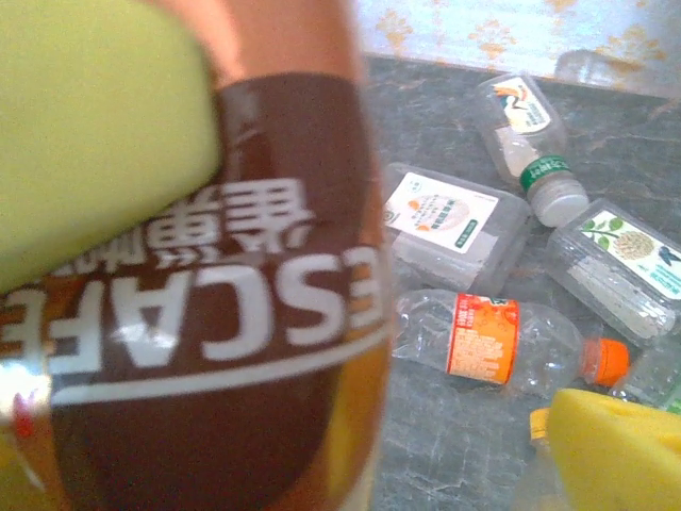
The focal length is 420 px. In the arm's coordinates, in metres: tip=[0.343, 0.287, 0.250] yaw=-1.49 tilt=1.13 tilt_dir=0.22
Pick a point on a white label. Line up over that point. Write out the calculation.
White label: pixel (443, 213)
Going straight down, the gripper lands at: (346, 408)
Gap right in the picture ≈ 0.032 m
Gap up in the picture ≈ 0.205 m
Picture right, in the arm's axes = (cos(yaw), sin(yaw)) = (cos(-1.49), sin(-1.49)) = (0.081, -0.997)
Picture up, in the arm's axes = (-sin(yaw), cos(yaw)) = (0.997, 0.081)
Move = gap right * picture right + gap up * picture up = 0.032 * (0.081, -0.997) + 0.205 * (0.997, 0.081) = (0.207, -0.015) m
Goal = tip + move = (0.343, 0.287) + (0.207, -0.015) = (0.550, 0.272) m
Length of the move = sqrt(0.207^2 + (-0.015)^2) = 0.208 m
Lined up before moving (within 0.02 m)? 0.208 >= 0.02, so no
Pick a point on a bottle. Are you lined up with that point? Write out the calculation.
Bottle: pixel (521, 346)
Going straight down, the gripper lands at: (346, 408)
Gap right in the picture ≈ 0.064 m
Gap up in the picture ≈ 0.086 m
Picture right, in the arm's axes = (cos(yaw), sin(yaw)) = (cos(-1.49), sin(-1.49)) = (0.081, -0.997)
Picture up, in the arm's axes = (-sin(yaw), cos(yaw)) = (0.997, 0.081)
Move = gap right * picture right + gap up * picture up = 0.064 * (0.081, -0.997) + 0.086 * (0.997, 0.081) = (0.091, -0.057) m
Goal = tip + move = (0.343, 0.287) + (0.091, -0.057) = (0.434, 0.230) m
Length of the move = sqrt(0.091^2 + (-0.057)^2) = 0.107 m
Lined up (within 0.02 m)? 0.107 >= 0.02, so no
